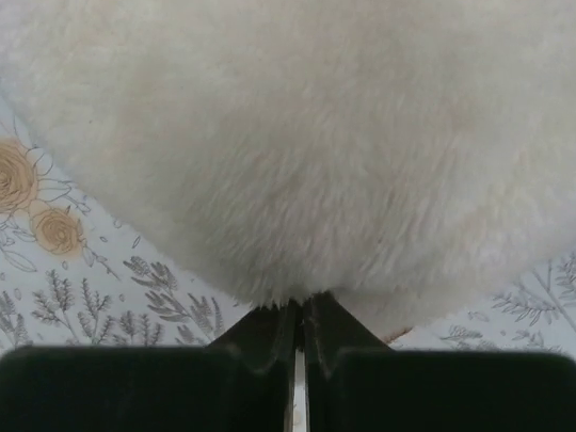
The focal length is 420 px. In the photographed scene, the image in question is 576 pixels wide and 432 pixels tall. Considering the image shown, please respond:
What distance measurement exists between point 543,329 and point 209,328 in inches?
7.50

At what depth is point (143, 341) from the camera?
0.25 metres

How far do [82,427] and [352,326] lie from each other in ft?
0.22

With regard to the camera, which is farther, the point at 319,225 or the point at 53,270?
the point at 53,270

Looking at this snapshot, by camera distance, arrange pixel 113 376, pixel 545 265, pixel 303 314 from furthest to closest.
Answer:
pixel 545 265, pixel 303 314, pixel 113 376

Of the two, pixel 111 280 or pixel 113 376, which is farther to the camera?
pixel 111 280

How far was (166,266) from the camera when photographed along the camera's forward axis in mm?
241

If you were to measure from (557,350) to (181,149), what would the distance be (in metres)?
0.23

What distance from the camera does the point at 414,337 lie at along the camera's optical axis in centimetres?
23.5

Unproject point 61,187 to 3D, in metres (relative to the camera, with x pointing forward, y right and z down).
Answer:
(0.237, -0.126, -0.016)

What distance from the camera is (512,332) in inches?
9.03

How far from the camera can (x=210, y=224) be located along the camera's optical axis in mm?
146

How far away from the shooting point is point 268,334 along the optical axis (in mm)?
86

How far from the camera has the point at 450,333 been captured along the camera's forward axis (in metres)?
0.23

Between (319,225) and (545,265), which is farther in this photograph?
(545,265)

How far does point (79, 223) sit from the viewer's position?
240 millimetres

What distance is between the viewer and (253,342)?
81mm

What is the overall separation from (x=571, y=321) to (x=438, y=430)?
0.815ft

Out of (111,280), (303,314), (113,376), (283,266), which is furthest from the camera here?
(111,280)

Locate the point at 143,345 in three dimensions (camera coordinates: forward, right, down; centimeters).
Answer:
(25.3, -8.6, 7.7)

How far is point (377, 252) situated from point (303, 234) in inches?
0.97

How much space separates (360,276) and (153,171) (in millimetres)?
83

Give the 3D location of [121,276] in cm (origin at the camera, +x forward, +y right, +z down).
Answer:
(24.5, -9.6, 3.5)
